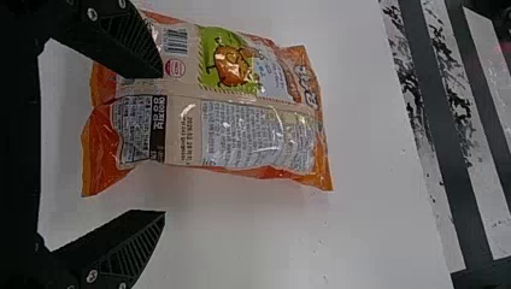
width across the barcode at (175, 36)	1.8 centimeters.
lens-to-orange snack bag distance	20.3 centimeters.
